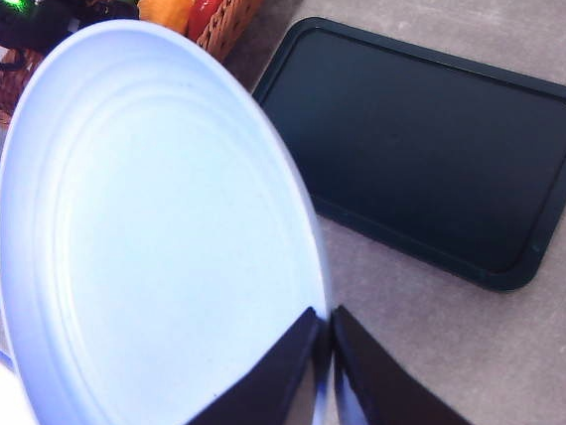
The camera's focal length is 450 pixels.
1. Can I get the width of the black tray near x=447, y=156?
16.2 centimetres.
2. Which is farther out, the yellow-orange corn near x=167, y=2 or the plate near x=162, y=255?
The yellow-orange corn.
